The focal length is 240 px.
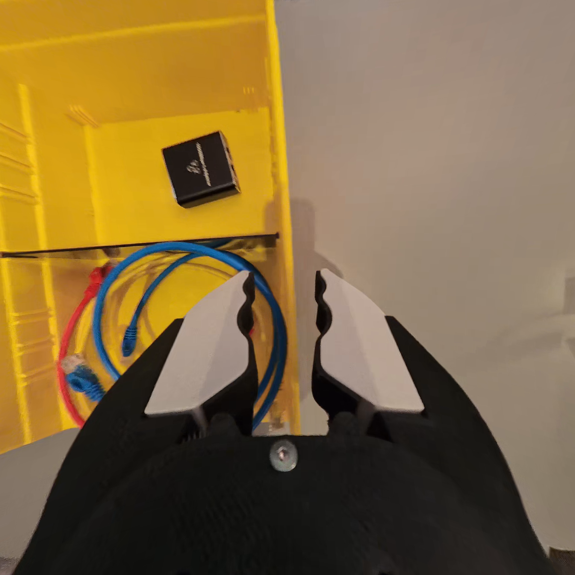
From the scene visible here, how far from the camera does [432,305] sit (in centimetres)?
23.6

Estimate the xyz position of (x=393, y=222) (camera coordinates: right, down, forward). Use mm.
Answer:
(103, -62, 232)

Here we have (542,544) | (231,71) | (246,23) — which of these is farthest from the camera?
(542,544)

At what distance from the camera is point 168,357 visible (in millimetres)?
77

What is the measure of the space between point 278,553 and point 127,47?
0.266 m

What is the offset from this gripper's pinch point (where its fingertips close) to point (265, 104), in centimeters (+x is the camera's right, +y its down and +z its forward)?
(-1.8, -16.2, 7.7)

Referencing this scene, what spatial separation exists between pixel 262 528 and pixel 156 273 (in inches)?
9.58

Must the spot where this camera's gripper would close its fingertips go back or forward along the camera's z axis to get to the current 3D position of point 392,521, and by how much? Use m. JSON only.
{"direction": "back", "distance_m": 0.103}

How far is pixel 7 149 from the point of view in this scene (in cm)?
17.7

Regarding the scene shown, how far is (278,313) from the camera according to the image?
0.152 m

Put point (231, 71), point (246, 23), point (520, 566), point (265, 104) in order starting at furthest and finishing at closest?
1. point (265, 104)
2. point (231, 71)
3. point (246, 23)
4. point (520, 566)

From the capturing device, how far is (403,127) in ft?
0.741

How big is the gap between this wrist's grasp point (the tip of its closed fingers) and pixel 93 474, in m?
0.112

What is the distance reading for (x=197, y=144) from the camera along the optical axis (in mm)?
212

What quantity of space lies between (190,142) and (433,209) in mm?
231

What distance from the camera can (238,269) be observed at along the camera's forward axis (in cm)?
15.8

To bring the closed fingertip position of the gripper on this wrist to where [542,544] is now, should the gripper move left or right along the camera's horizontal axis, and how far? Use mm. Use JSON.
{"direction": "right", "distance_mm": 265}

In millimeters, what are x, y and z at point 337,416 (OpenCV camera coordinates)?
(13, 32, 60)

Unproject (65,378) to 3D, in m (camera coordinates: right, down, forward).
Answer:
(-0.181, 0.074, 0.196)

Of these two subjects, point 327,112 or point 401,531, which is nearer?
point 401,531

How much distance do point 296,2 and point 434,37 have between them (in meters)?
0.130

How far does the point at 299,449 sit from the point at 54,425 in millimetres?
259

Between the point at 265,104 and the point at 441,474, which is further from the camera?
the point at 265,104

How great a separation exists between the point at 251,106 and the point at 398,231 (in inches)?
7.14

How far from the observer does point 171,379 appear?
0.070m

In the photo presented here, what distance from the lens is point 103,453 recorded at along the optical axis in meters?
0.054

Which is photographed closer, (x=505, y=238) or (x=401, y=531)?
(x=401, y=531)
